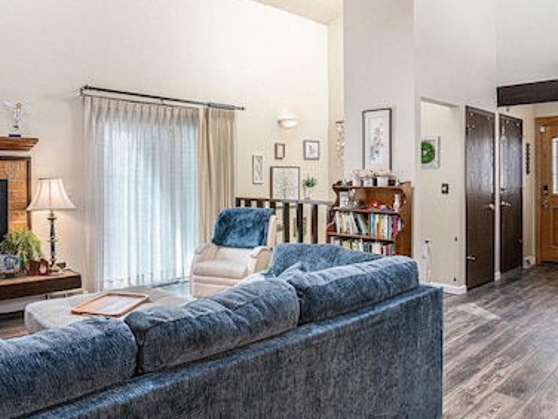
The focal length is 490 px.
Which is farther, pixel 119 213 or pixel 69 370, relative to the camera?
pixel 119 213

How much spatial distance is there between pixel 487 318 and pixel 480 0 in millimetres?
3565

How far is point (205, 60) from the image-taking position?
623 cm

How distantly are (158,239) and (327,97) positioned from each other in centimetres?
372

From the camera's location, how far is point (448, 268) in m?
5.55

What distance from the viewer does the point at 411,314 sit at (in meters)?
2.15

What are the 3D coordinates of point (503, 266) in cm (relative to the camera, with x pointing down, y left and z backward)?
(69, -273, -630)

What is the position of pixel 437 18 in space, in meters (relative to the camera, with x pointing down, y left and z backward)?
(-1.87, -1.53, -4.90)

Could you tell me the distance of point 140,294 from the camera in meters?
3.56

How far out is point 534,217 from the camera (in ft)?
23.9

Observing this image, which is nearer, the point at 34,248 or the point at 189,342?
the point at 189,342

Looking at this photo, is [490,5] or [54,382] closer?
[54,382]

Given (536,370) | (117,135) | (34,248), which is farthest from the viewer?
(117,135)

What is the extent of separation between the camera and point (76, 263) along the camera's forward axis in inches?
202

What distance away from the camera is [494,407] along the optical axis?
108 inches

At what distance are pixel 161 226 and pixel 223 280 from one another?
1482 millimetres

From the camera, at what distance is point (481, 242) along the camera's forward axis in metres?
5.76

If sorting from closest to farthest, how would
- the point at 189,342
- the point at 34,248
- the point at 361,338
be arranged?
the point at 189,342 < the point at 361,338 < the point at 34,248

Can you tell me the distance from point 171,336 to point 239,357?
0.24m

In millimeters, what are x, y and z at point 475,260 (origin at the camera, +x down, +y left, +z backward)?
(556, -2141, -5624)

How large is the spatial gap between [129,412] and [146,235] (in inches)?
183

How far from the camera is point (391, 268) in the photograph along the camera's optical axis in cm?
218

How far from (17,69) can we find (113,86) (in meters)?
1.03
